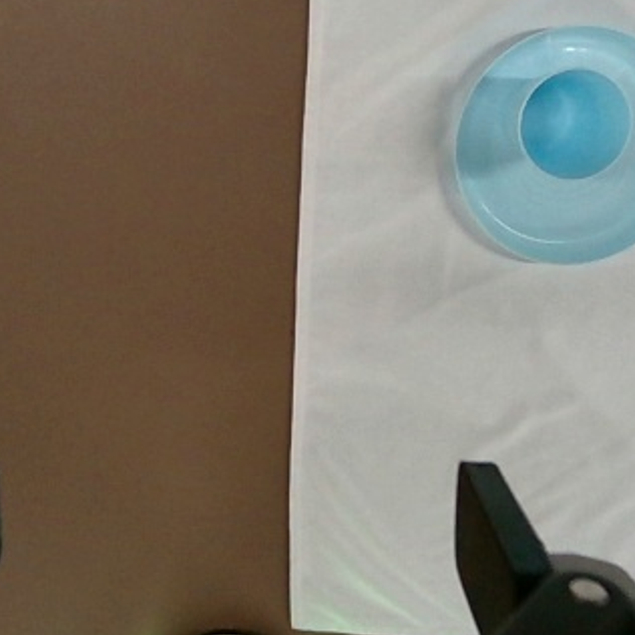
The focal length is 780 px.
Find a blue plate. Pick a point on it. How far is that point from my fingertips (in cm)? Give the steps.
Where the fingertips would meet: pixel (226, 506), depth ~ 16.4 cm
Blue plate: pixel (575, 127), depth ~ 59.8 cm
Ahead = object depth - fingertip depth = 59.8 - 16.4 = 43.4 cm
Right of the fingertips ~ 24.1 cm
Down from the fingertips ~ -12.7 cm
Straight-line distance = sqrt(ahead**2 + right**2 + down**2) = sqrt(43.4**2 + 24.1**2 + (-12.7)**2) = 51.2 cm
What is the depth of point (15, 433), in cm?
65.5
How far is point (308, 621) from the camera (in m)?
0.690
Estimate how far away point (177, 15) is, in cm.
58.9
